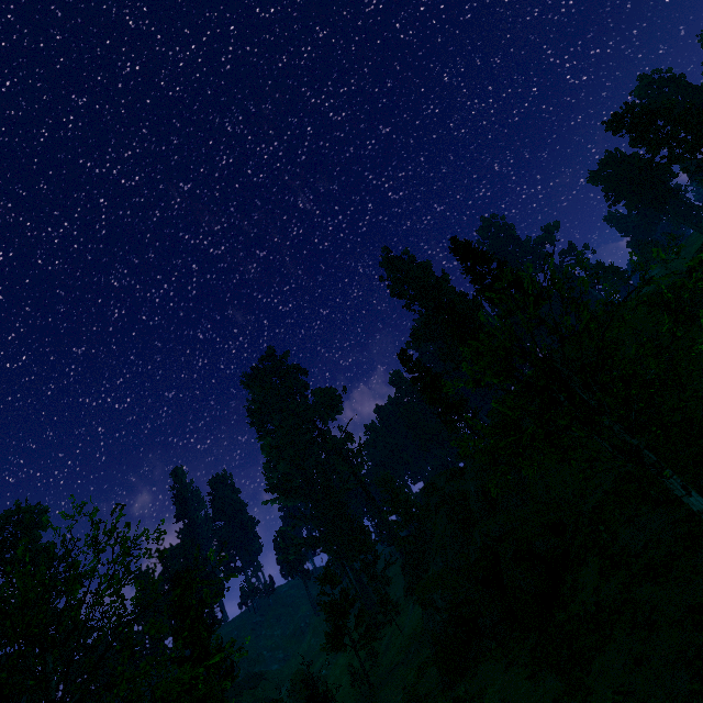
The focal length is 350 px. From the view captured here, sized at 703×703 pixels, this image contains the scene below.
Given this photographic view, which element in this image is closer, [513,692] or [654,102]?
[513,692]

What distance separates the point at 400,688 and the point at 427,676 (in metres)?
5.14

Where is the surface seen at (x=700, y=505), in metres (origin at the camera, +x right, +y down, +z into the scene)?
(8.97, 3.97, 9.04)

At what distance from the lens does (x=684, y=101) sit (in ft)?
236

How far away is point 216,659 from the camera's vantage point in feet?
49.3

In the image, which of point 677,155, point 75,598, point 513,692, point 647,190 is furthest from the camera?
point 647,190

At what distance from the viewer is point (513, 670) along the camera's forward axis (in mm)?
17203

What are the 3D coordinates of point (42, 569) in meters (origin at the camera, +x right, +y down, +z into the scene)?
(-13.33, 9.40, 15.15)

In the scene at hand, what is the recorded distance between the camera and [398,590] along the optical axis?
70.6 m

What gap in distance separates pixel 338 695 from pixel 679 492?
61041mm

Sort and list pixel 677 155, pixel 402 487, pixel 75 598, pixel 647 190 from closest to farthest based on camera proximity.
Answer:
1. pixel 75 598
2. pixel 677 155
3. pixel 402 487
4. pixel 647 190

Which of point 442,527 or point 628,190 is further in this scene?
point 628,190

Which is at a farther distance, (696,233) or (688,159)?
(696,233)

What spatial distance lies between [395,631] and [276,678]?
40.2m

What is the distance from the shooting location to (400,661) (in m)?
34.7

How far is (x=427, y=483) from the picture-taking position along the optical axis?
4338 cm

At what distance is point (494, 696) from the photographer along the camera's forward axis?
16.6m

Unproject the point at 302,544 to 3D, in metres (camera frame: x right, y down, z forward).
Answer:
(-10.48, 41.34, 75.38)

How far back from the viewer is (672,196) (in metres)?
66.5

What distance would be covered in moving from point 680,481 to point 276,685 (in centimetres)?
9461

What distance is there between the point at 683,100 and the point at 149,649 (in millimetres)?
160319

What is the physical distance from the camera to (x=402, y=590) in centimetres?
6925

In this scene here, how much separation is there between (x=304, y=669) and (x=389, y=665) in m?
33.0
